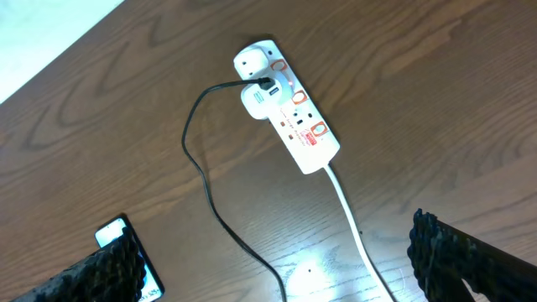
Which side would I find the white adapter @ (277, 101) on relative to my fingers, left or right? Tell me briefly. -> Right, I think.
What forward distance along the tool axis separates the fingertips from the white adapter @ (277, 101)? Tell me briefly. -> Approx. 11 in.
